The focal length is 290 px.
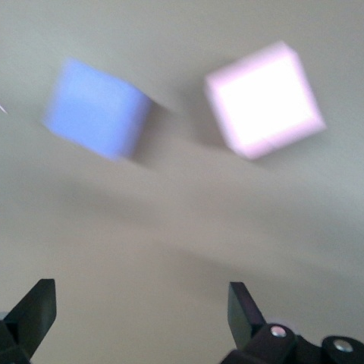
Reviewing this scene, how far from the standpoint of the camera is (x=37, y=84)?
28.8 cm

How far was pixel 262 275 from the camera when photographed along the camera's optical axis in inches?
11.85

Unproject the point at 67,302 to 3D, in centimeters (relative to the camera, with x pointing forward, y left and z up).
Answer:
(31.7, 12.8, -13.4)

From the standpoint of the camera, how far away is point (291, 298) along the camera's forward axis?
0.992 feet

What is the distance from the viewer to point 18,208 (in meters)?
0.31

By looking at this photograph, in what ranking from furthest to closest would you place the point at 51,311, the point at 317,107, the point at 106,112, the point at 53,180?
the point at 53,180, the point at 317,107, the point at 106,112, the point at 51,311

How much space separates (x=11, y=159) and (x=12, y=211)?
0.06 meters

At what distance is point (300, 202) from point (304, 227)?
2.4cm

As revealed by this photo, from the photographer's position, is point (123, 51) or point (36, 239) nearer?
point (123, 51)

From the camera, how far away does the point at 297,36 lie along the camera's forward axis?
0.27m

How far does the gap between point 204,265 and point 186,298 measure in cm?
4.1

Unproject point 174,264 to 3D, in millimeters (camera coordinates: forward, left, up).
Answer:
(305, 9, -86)

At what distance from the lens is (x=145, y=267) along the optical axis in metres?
0.31

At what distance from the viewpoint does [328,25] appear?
0.27 metres

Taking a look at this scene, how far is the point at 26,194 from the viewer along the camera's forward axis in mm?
303

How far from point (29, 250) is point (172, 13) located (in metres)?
0.28

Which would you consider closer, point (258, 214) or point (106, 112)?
point (106, 112)
